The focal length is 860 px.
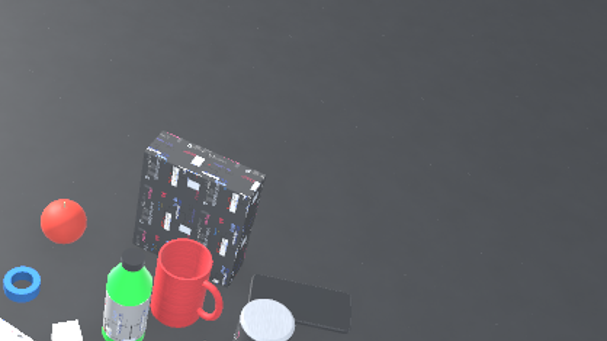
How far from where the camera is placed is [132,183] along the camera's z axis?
1.416 m

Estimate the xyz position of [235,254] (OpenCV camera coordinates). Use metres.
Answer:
(-0.099, 0.123, 1.247)

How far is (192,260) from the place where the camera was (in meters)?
1.232

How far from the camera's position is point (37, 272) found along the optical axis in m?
1.215

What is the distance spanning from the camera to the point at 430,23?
2.000 metres

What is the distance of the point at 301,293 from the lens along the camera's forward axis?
131.4 centimetres

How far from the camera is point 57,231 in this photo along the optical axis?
1.248 metres

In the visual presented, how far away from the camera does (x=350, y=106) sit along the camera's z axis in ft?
5.590

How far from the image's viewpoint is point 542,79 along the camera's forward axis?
192.7 cm

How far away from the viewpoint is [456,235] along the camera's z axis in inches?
59.02
